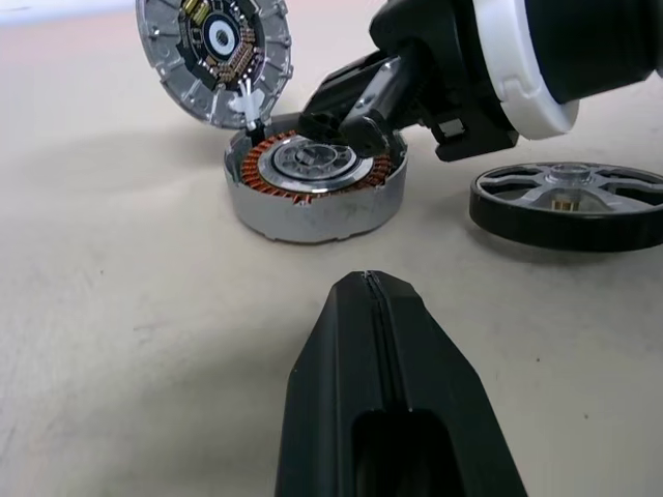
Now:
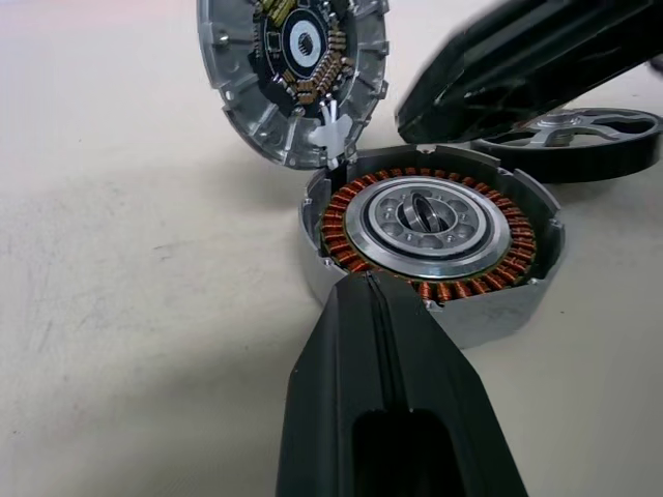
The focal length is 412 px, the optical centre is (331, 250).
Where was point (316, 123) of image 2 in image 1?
[235, 95]
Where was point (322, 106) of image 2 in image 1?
[240, 83]
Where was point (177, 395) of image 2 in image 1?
[136, 280]
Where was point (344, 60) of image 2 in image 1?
[255, 50]
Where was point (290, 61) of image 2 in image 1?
[211, 50]
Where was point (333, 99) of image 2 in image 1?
[248, 78]
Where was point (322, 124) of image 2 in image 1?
[240, 96]
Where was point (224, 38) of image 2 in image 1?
[157, 32]
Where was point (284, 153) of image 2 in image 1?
[210, 116]
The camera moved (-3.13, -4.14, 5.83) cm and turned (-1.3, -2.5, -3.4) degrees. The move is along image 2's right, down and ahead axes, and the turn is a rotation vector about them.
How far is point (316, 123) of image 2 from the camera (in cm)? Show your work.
In image 1: (235, 95)
Lens distortion: small
Corrected for the turn = (235, 95) rotated by (1.3, 2.5, 3.4) degrees = (263, 81)
Shift in x = 263 − 316 = -53 px
Pixels from centre = 263 − 331 = -68 px
Depth = (focal length × move right − pixels from centre × move ahead) / shift = (412 × (-3.13) − (-68) × 5.83) / (-53) = (-1289.56 − (-396.44)) / (-53) = -893.12 / (-53) = 16.9 cm
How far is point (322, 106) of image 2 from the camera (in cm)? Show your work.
In image 1: (240, 83)
Lens distortion: small
Corrected for the turn = (240, 83) rotated by (1.3, 2.5, 3.4) degrees = (268, 69)
Shift in x = 268 − 322 = -54 px
Pixels from centre = 268 − 331 = -63 px
Depth = (focal length × move right − pixels from centre × move ahead) / shift = (412 × (-3.13) − (-63) × 5.83) / (-54) = (-1289.56 − (-367.29)) / (-54) = -922.27 / (-54) = 17.1 cm
